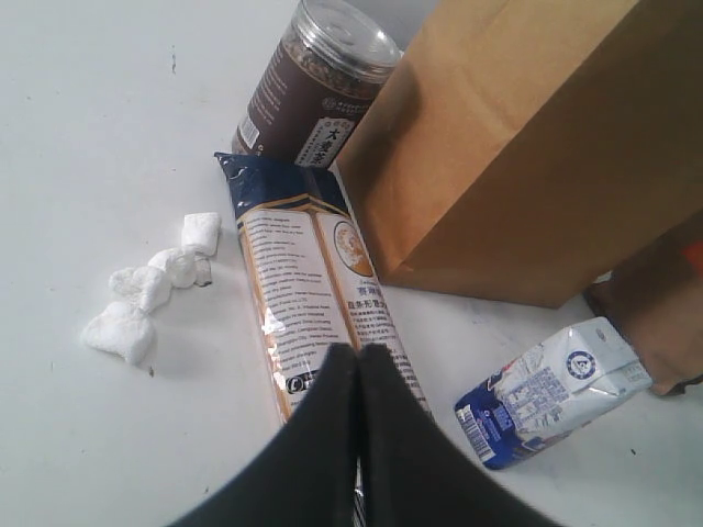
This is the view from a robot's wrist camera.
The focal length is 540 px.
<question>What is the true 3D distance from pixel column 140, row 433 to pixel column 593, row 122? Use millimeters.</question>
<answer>Just about 269 mm.</answer>
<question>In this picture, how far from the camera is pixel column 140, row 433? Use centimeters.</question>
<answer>The camera is 23.8 cm from pixel column 140, row 433.</answer>
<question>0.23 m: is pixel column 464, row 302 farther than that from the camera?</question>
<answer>yes</answer>
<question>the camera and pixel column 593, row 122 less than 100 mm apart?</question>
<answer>no</answer>
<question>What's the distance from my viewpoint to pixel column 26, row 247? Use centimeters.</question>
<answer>It's 26.7 cm away.</answer>
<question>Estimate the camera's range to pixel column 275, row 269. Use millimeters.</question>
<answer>Around 307 mm.</answer>
